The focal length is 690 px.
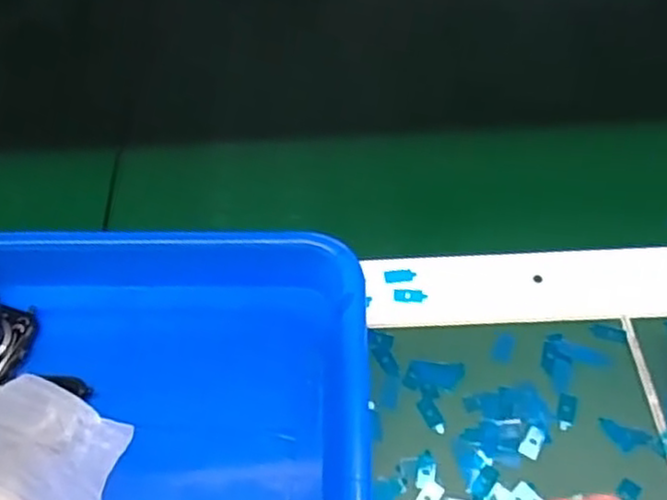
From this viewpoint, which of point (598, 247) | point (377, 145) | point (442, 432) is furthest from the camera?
point (377, 145)

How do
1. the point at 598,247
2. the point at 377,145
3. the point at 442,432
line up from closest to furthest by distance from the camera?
the point at 442,432 → the point at 598,247 → the point at 377,145

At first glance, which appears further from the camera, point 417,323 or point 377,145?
point 377,145

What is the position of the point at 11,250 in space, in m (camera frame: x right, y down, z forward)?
(-0.168, 0.001, 0.350)

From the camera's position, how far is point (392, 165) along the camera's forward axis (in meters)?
0.43

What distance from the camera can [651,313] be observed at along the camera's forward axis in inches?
14.07

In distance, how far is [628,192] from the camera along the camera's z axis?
16.12 inches

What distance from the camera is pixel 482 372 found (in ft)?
1.12

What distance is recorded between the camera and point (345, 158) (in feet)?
1.42

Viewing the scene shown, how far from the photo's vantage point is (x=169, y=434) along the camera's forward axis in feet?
1.06

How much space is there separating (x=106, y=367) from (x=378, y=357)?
13.3 centimetres

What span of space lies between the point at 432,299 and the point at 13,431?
0.679ft

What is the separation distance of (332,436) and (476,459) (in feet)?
0.22

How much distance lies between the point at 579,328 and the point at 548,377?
0.109 ft

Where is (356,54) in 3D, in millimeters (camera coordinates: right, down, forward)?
(17, -146, 512)

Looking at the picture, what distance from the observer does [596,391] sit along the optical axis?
335mm

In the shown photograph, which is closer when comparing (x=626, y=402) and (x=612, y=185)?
(x=626, y=402)

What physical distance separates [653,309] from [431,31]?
283 mm

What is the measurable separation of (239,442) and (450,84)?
300mm

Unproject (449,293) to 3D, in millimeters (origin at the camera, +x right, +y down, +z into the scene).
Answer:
(60, 22, 364)

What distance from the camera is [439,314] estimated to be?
35.8 centimetres

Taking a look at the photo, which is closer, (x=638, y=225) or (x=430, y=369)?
(x=430, y=369)

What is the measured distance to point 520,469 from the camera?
0.32 m
